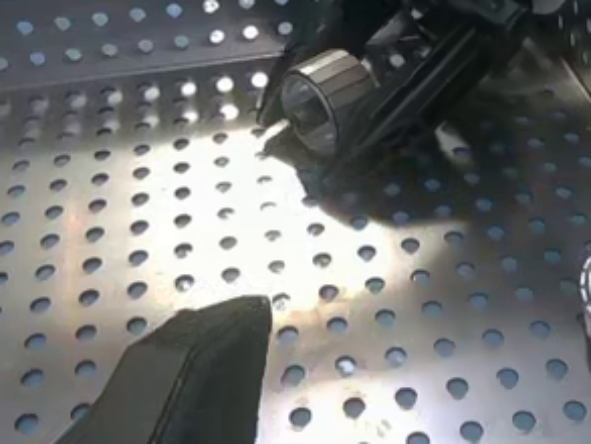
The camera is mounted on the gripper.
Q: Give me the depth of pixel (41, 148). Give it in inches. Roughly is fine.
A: 13 inches
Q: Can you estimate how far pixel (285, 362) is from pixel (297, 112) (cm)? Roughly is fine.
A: 11 centimetres
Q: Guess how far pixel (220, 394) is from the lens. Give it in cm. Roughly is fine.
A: 8 centimetres
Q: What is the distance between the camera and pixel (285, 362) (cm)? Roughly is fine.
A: 25 centimetres
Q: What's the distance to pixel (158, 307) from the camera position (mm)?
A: 268 millimetres
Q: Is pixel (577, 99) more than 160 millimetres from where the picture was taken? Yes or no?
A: Yes
